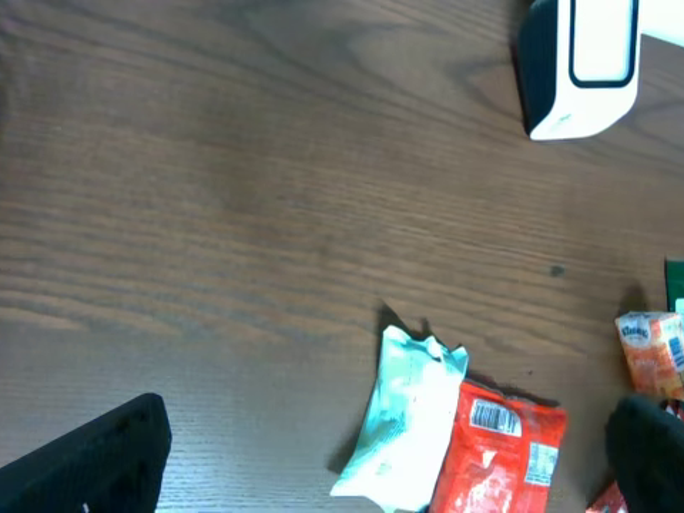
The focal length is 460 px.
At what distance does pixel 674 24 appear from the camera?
469mm

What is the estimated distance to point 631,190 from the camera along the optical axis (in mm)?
449

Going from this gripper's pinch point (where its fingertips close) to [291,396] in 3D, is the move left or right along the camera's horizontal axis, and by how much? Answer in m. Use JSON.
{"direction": "left", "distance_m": 0.045}

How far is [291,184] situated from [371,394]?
0.579ft

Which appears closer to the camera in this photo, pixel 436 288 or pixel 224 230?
pixel 224 230

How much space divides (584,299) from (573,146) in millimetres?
152

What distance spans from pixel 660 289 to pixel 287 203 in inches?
15.02

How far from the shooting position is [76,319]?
326 millimetres

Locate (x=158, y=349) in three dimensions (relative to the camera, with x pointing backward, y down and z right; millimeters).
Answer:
(-335, 65, -127)

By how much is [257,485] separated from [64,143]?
277 mm

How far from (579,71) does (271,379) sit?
350 mm

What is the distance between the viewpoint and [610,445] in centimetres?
8.9

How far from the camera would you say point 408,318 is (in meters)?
0.378

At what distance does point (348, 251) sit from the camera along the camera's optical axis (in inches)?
14.74

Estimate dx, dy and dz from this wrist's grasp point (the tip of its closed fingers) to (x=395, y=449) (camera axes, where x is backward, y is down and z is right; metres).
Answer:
(-0.236, 0.106, 0.031)

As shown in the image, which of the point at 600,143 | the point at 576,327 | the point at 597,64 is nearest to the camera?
the point at 597,64

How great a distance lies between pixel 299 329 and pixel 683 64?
51.7cm

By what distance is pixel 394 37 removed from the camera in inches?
16.07

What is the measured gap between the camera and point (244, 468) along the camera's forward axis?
13.26 inches

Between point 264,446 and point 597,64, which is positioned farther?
point 597,64

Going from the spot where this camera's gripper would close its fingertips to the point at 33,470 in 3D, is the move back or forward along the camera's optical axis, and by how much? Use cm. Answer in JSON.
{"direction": "back", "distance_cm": 2.7}

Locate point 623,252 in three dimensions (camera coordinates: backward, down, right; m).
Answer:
(-0.437, -0.003, 0.281)

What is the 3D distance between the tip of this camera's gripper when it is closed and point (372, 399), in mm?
270

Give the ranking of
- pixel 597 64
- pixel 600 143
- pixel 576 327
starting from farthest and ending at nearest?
1. pixel 600 143
2. pixel 576 327
3. pixel 597 64

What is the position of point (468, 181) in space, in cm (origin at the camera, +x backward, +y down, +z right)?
(-40.7, -6.7, 11.3)

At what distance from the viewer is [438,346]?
36.2 centimetres

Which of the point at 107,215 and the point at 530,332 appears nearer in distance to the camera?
the point at 107,215
